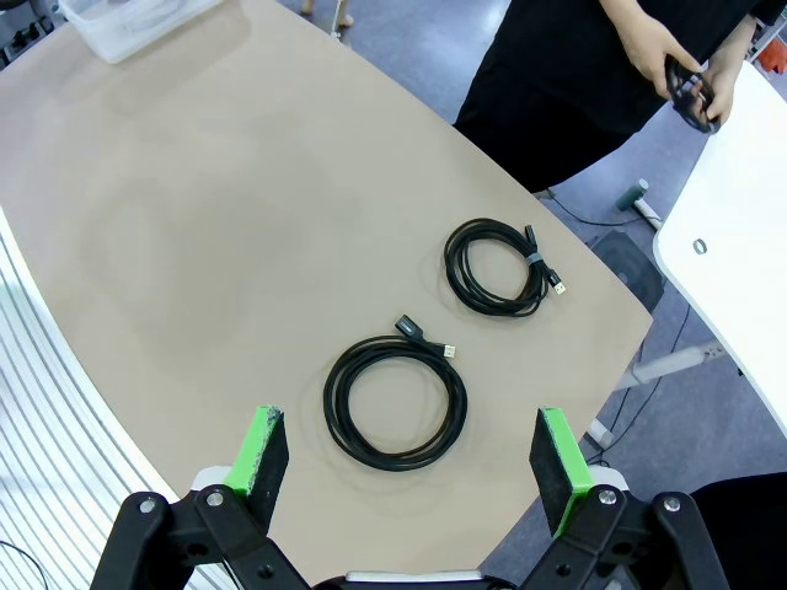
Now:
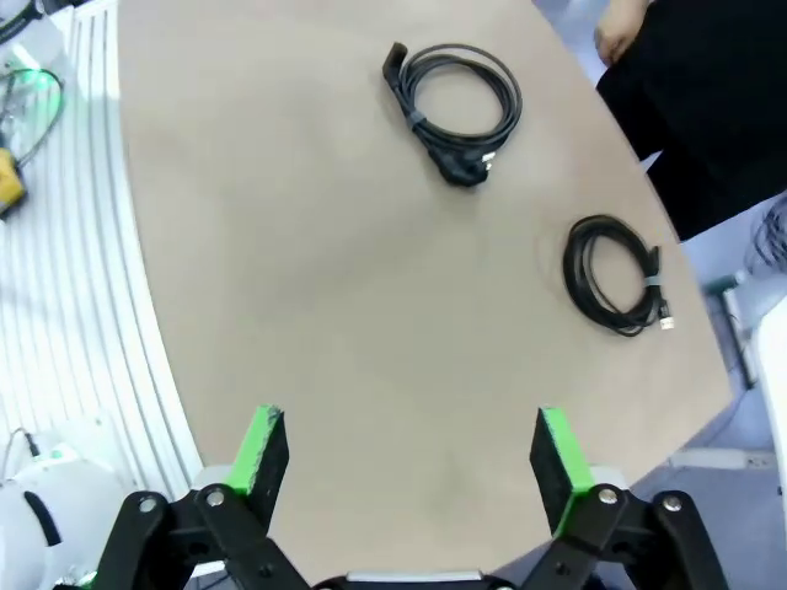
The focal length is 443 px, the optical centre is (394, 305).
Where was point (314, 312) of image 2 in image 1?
[263, 407]
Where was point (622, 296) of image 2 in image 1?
[510, 284]
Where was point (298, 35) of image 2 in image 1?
[157, 170]
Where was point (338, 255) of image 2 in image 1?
[263, 353]
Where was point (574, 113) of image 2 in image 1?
[415, 139]
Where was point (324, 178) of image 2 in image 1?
[226, 294]
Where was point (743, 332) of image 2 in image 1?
hidden
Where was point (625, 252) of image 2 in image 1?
[500, 245]
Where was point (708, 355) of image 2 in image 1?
[612, 296]
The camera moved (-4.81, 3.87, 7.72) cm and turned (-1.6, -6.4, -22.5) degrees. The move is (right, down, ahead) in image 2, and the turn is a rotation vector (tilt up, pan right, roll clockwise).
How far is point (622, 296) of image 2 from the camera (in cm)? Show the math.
Same point in image 1: (510, 284)
Lens distortion: too large to triangulate
Depth ≈ 45.9 cm
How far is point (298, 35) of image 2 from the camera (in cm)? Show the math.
Same point in image 1: (157, 170)
Lens distortion: too large to triangulate
Depth ≈ 46.9 cm
